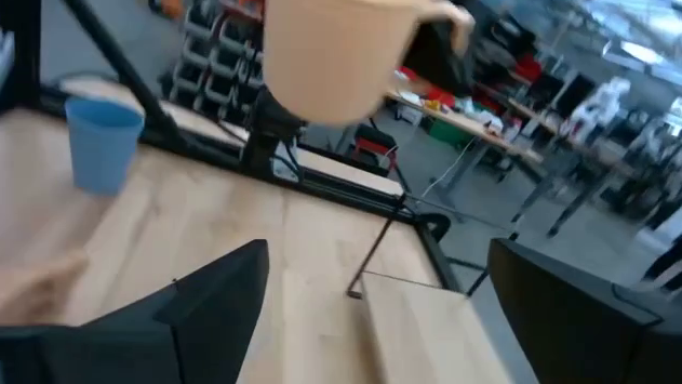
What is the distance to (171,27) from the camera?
143.98 inches

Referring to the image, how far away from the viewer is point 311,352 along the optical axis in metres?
0.407

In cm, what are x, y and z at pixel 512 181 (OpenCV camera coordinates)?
(228.0, -14.3, 458.6)

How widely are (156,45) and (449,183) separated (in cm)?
294.4

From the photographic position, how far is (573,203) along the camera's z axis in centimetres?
392.0

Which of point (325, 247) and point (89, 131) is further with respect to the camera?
point (325, 247)

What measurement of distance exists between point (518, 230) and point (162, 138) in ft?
11.504

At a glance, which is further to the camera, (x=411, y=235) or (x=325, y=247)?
(x=411, y=235)

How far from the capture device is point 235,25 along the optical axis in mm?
1964

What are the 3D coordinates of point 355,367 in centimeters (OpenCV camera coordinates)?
(1.7, 21.0, 41.6)

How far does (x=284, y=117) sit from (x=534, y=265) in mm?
548

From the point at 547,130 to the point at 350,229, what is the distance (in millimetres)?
3682

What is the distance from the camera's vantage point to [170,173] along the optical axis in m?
0.555

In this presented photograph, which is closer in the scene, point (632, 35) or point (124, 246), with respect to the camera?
point (124, 246)

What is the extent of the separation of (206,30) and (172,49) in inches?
60.27

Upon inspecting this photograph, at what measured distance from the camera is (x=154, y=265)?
1.346 ft

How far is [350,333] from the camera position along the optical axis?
45.4cm

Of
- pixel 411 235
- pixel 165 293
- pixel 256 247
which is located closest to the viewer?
pixel 165 293

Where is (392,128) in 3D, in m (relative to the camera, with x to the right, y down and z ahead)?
(0.652, -0.798, 4.372)

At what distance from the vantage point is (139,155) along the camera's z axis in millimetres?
559

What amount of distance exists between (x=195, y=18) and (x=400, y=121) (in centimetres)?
324.0

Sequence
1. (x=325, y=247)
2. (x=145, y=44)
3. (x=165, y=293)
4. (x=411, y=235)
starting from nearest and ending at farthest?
(x=165, y=293), (x=325, y=247), (x=411, y=235), (x=145, y=44)

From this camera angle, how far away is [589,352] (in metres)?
0.068
